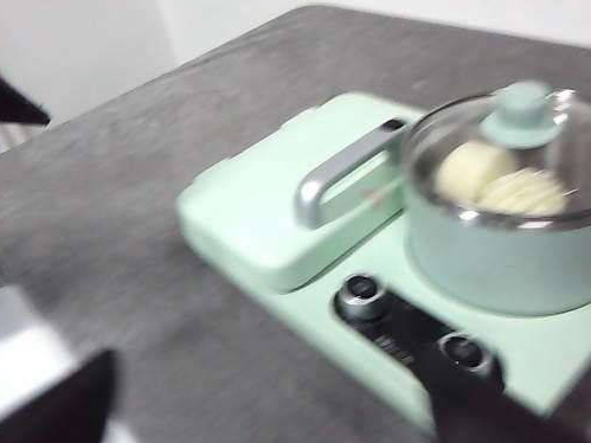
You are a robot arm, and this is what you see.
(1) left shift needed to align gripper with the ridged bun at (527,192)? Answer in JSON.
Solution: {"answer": false}
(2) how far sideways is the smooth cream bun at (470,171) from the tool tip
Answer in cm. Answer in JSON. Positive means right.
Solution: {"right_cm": 14.7}
